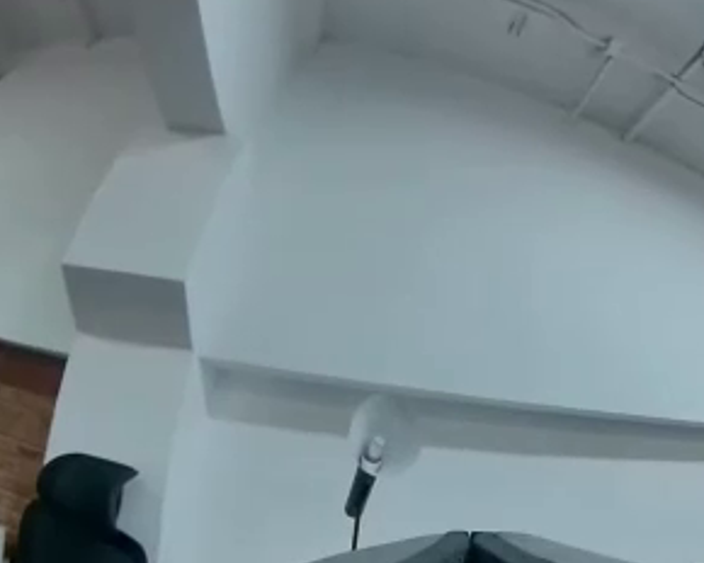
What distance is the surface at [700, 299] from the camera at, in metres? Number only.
1.162
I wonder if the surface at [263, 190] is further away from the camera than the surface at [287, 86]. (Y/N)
N.
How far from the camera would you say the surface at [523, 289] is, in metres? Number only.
1.153
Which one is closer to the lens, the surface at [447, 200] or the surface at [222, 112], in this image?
surface at [222, 112]
